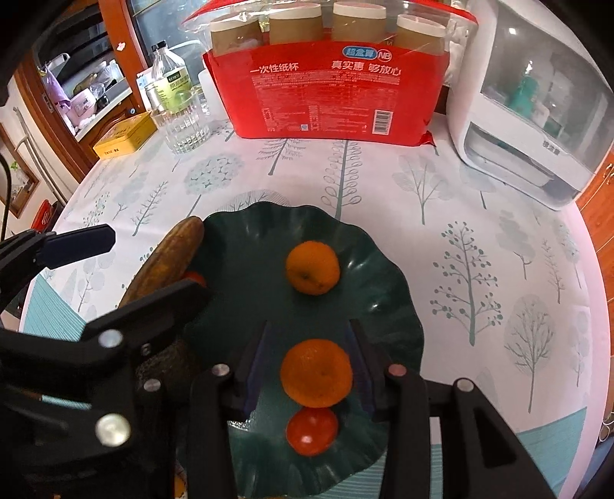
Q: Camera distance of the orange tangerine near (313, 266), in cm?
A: 17.0cm from the camera.
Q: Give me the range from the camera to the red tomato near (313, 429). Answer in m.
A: Somewhere near 0.120m.
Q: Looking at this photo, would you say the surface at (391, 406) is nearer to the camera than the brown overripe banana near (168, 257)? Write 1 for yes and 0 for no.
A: 1
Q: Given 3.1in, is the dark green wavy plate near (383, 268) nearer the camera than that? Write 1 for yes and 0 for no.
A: 0
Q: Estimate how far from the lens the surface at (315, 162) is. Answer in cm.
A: The depth is 26.9cm.
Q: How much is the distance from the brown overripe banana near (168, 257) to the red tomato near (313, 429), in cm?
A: Estimated: 15.7cm.
